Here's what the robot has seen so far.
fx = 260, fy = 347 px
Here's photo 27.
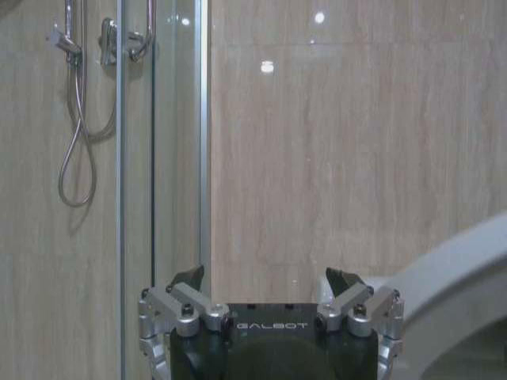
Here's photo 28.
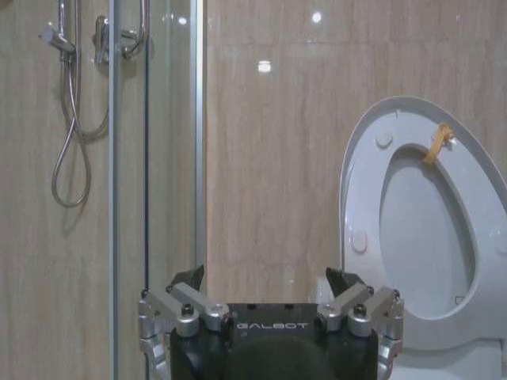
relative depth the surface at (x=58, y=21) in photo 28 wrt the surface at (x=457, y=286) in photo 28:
16 inches
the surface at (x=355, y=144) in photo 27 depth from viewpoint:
35 inches
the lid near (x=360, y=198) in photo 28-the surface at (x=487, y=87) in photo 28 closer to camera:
The lid near (x=360, y=198) in photo 28
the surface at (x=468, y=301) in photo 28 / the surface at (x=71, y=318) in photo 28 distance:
47 inches
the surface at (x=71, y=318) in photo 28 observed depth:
37 inches
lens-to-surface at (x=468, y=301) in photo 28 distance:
20 inches
